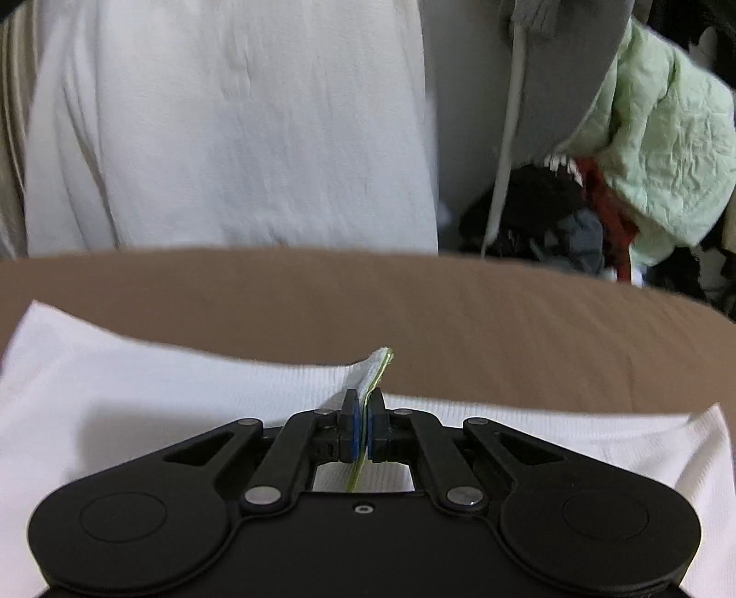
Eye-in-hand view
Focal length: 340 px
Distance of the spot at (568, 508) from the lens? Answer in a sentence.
The depth of the spot at (568, 508) is 4.7 cm.

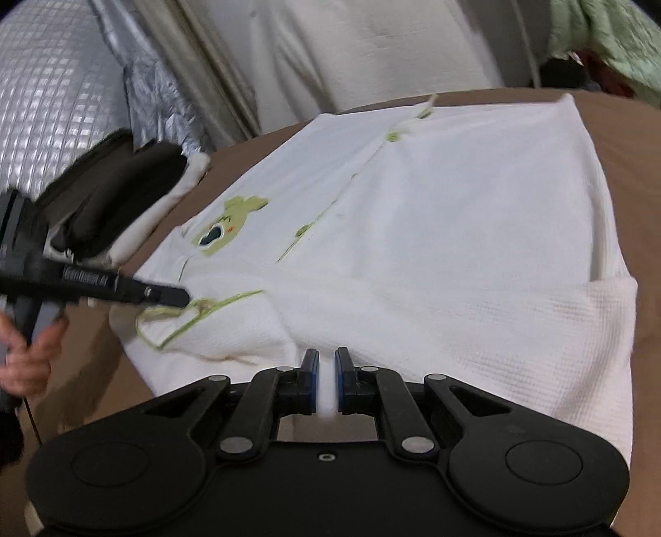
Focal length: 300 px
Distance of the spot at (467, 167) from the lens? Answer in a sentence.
The depth of the spot at (467, 167) is 25.6 cm.

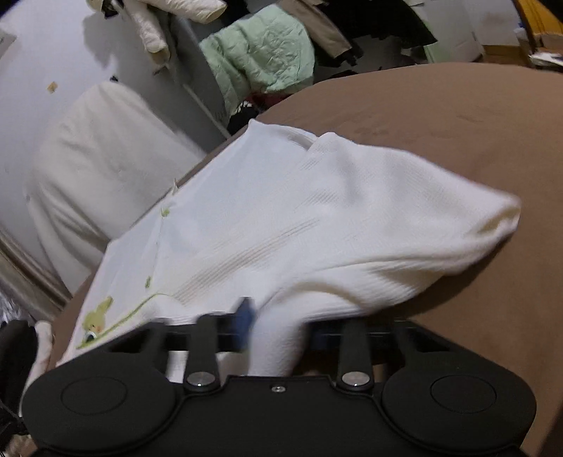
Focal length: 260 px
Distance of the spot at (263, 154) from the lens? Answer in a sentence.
The depth of the spot at (263, 154) is 33.2 cm.

